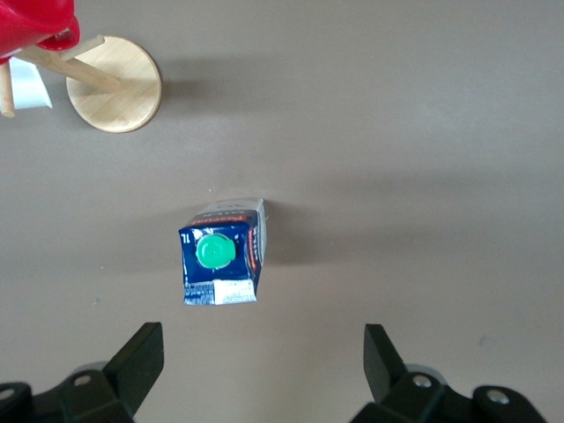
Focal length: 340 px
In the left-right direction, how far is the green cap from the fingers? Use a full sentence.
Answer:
The side-to-side move that centers the gripper on the green cap is 5.3 cm left.
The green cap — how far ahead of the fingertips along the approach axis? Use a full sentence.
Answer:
Along the gripper's pointing direction, the green cap lies ahead of the fingertips by 15.1 cm.
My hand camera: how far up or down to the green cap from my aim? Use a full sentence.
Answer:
In the gripper's frame, the green cap sits relative to its pointing line, up or down, at 1.8 cm up.
